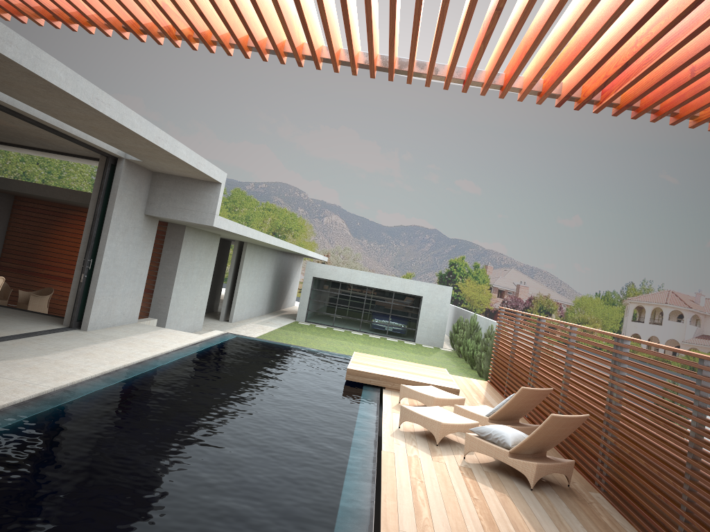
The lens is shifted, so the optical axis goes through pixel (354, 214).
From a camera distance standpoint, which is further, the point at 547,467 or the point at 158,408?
the point at 158,408

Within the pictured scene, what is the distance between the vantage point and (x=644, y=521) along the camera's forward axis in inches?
224

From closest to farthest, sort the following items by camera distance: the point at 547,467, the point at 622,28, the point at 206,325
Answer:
the point at 622,28
the point at 547,467
the point at 206,325

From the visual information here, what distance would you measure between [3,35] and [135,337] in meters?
7.26

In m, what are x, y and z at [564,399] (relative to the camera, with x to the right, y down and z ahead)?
(2.90, 2.55, 8.46)

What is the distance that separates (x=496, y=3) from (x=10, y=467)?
15.6ft

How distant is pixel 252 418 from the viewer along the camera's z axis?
23.9 ft

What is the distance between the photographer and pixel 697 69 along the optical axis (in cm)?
286

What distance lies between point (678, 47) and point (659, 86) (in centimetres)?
71

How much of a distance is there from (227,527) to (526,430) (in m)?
5.17

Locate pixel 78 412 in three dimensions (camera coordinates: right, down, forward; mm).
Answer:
(-2847, 2041, 6312)

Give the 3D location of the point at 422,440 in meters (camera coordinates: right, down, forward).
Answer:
(0.84, 2.82, 7.64)

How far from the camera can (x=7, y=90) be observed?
23.2ft

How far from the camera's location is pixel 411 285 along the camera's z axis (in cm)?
2804

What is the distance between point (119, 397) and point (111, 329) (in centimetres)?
521

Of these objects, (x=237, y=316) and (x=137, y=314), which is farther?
(x=237, y=316)

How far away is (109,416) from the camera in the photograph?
20.9ft

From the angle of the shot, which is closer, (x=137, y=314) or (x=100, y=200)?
(x=100, y=200)

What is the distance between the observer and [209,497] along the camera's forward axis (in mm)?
4771

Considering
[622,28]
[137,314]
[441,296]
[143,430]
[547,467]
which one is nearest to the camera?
[622,28]

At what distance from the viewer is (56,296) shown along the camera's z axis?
1588 centimetres

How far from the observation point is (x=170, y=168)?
11.9 metres

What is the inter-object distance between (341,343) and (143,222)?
36.4 ft
